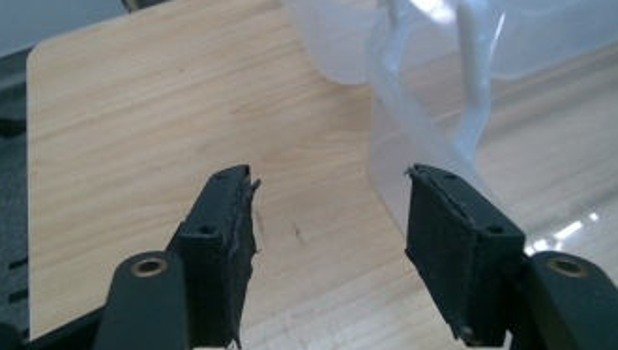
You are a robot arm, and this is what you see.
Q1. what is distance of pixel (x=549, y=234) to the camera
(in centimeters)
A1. 24.8

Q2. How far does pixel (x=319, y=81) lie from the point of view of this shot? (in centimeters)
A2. 33.3

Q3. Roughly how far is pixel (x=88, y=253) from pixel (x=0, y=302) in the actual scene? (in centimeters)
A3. 83.6

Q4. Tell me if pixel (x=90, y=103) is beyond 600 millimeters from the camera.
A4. No.

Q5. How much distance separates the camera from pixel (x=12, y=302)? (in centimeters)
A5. 85.5

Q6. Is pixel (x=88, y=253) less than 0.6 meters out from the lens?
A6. Yes.

